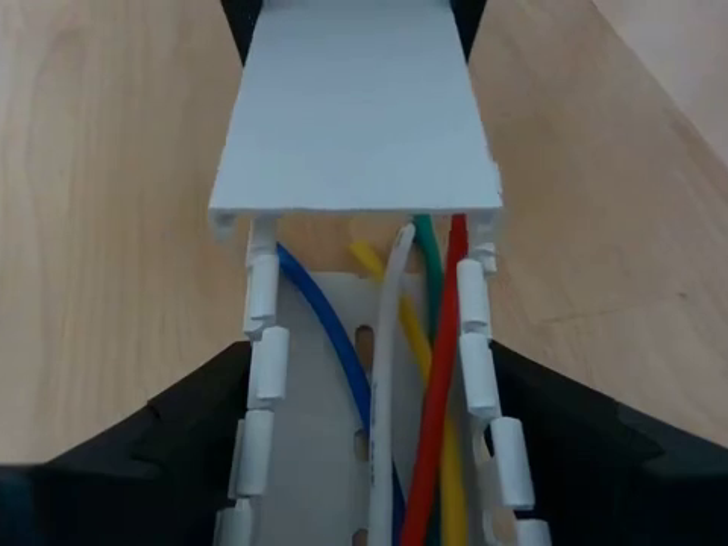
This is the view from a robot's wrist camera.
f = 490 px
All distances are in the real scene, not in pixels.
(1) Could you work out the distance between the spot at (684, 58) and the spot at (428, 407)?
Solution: 18.7 centimetres
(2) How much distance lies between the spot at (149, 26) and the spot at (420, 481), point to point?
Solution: 20.9 centimetres
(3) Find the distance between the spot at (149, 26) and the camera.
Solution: 20.4 centimetres
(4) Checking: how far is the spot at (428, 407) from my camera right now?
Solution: 11.4 centimetres
